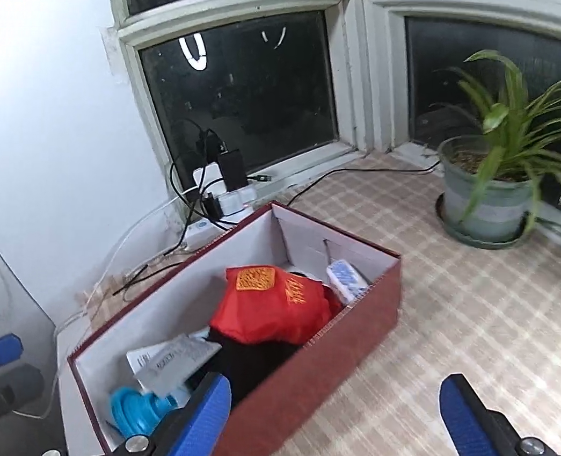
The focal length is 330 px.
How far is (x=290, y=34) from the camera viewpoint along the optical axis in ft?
1.84

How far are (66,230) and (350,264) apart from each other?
1.410 feet

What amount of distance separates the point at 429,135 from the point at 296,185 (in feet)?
0.97

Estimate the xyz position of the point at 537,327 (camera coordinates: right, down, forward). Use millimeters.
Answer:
(296, 104, 288)

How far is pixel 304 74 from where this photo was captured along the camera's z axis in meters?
0.62

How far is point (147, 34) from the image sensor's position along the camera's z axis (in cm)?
41.4

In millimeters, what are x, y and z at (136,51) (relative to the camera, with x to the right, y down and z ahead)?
(-230, -280, 431)

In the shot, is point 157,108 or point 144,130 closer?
point 144,130

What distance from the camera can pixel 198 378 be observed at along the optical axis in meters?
0.26

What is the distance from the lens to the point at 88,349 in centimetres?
29.5

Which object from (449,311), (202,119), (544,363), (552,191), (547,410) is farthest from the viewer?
(202,119)

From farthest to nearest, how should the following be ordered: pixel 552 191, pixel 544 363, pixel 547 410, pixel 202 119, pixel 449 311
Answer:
pixel 202 119 → pixel 552 191 → pixel 449 311 → pixel 544 363 → pixel 547 410

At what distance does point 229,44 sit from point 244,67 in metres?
0.06

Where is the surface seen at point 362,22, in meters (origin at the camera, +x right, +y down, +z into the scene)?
(0.135, -0.405, 0.541)

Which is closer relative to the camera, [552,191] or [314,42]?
[552,191]

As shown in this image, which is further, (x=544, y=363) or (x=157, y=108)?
(x=157, y=108)

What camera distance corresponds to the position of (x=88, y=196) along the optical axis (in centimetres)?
45.1

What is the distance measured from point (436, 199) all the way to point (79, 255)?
0.59m

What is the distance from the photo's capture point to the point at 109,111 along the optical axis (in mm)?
418

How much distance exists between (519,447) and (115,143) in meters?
0.53

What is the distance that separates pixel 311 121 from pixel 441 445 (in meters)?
0.62

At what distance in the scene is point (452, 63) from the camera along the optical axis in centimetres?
48.9

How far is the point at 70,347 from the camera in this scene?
43.8 centimetres
